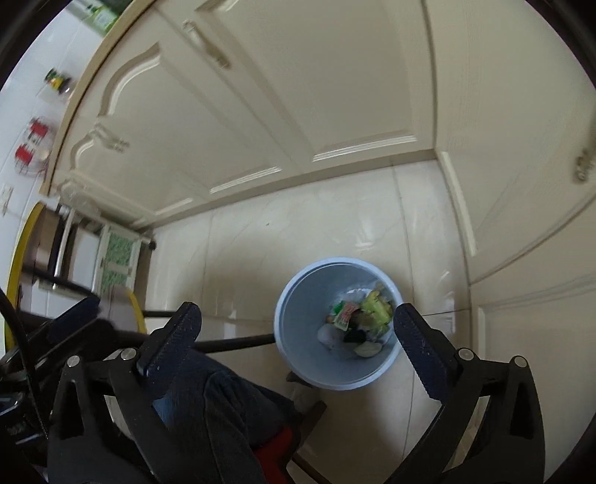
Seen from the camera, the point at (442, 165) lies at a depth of 54.0 cm.
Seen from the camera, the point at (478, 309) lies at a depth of 42.1 cm.
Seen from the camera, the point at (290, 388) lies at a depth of 63.4 cm.
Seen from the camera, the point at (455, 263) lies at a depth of 53.9 cm.
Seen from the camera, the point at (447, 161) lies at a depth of 50.5 cm.
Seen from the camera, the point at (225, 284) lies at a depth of 86.3 cm.
